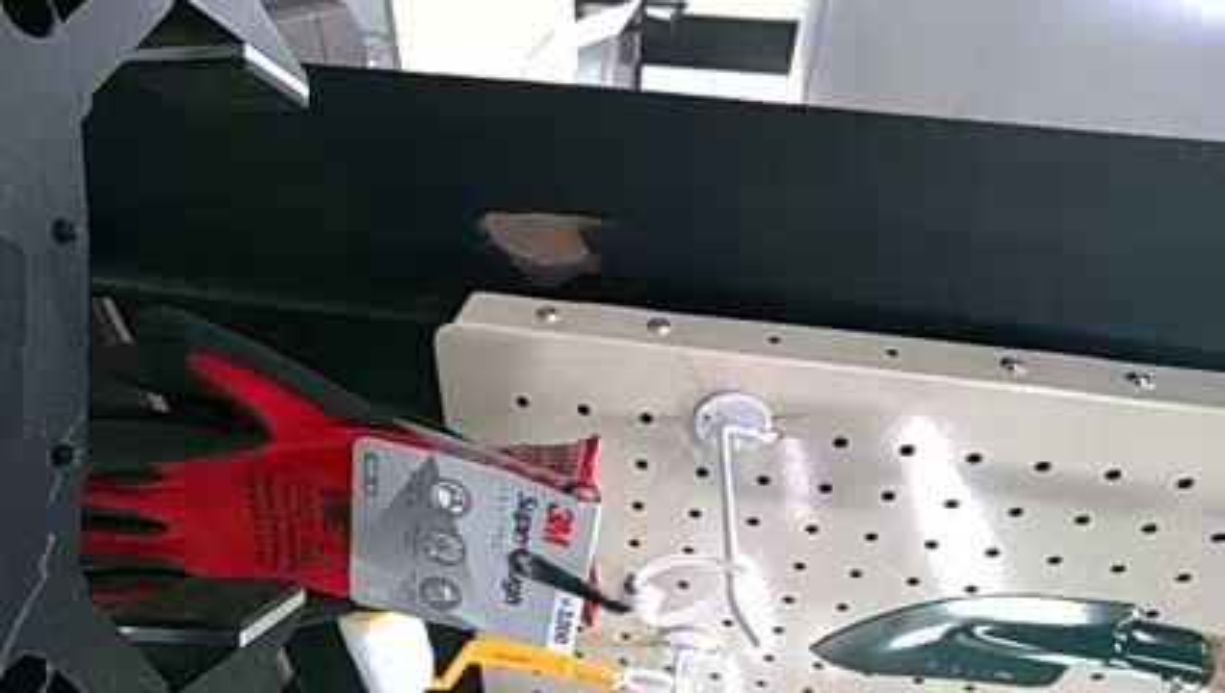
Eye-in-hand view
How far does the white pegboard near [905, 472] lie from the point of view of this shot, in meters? About 0.283 m.
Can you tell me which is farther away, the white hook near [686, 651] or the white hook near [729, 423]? That would be the white hook near [686, 651].
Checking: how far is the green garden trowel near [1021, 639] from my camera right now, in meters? 0.201 m, roughly.
